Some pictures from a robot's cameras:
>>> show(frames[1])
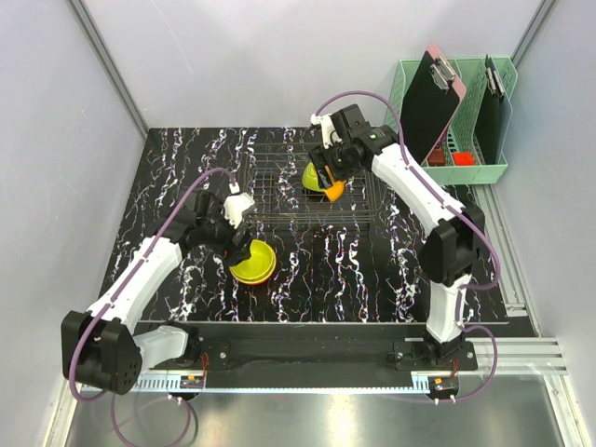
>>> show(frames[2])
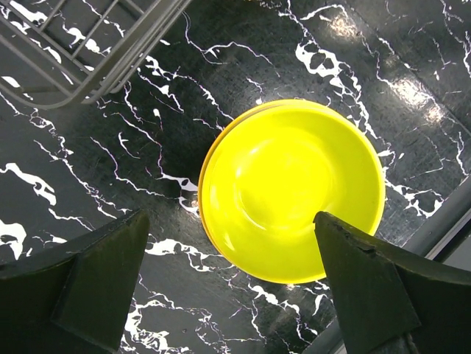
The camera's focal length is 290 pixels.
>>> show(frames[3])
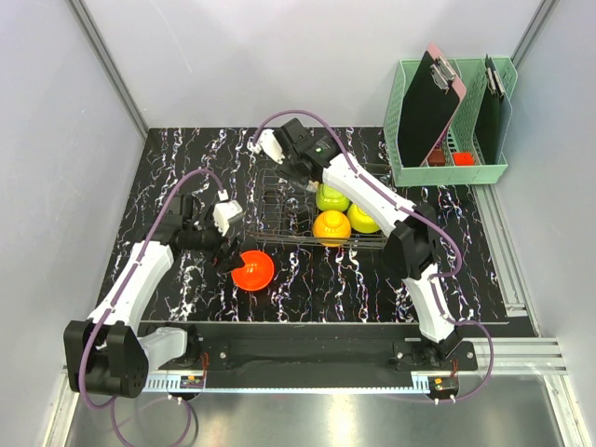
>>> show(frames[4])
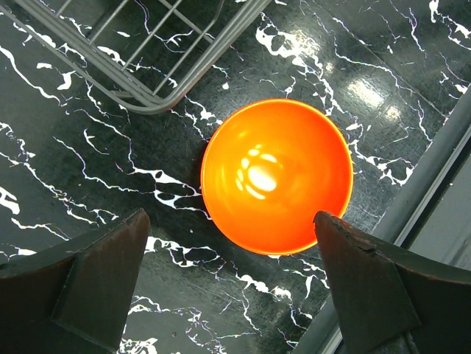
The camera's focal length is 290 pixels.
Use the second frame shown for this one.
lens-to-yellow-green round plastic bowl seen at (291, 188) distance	22 cm.
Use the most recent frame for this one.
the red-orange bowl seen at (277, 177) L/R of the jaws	Right.
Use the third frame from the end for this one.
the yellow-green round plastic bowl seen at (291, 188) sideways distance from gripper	4 cm right.
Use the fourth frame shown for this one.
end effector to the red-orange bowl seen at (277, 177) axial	7 cm.
